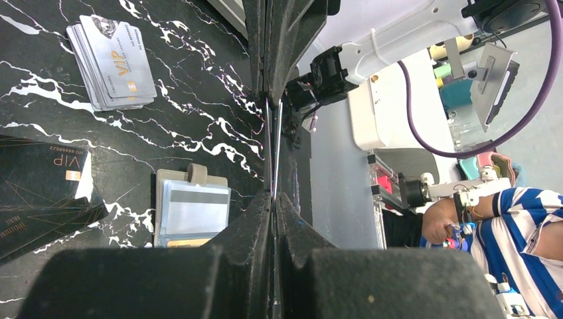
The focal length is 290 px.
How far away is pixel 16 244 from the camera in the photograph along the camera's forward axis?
212 millimetres

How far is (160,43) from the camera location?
37.1 centimetres

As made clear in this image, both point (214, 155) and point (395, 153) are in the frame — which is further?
point (395, 153)

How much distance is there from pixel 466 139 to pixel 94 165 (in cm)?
271.7

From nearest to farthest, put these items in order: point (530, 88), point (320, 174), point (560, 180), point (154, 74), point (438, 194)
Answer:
point (154, 74) → point (320, 174) → point (438, 194) → point (560, 180) → point (530, 88)

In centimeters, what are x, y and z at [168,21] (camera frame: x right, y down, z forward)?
(-14.8, -19.2, 39.0)

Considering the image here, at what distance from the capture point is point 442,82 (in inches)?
96.92

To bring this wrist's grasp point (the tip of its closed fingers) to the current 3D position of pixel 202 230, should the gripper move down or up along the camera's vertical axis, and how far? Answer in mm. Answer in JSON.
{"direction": "down", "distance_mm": 64}

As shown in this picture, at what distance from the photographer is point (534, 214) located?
0.83 meters

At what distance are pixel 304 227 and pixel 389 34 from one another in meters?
0.44

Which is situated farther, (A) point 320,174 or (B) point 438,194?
(B) point 438,194

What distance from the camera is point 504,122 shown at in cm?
228.1

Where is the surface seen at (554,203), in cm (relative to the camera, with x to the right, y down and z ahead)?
(80.5, 12.0, 82.0)

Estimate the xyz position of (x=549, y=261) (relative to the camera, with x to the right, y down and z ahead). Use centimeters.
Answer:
(76.7, 27.8, 79.8)

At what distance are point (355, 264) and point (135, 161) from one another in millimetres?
318

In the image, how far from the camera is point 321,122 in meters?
0.73

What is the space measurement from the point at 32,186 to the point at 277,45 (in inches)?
8.83

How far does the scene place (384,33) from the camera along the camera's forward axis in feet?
1.47

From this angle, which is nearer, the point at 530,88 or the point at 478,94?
the point at 478,94

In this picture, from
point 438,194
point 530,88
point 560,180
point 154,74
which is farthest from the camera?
point 530,88

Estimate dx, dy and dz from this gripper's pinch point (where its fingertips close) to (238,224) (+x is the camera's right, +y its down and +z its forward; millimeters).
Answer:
(-10, 3, -53)

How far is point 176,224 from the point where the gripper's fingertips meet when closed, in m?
0.20

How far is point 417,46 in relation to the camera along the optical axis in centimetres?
43.1

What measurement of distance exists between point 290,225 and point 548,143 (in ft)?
9.24

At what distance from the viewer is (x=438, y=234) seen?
3.469 ft

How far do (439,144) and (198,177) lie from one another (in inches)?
95.21

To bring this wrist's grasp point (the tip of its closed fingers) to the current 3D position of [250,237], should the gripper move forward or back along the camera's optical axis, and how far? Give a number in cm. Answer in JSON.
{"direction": "back", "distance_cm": 6.4}
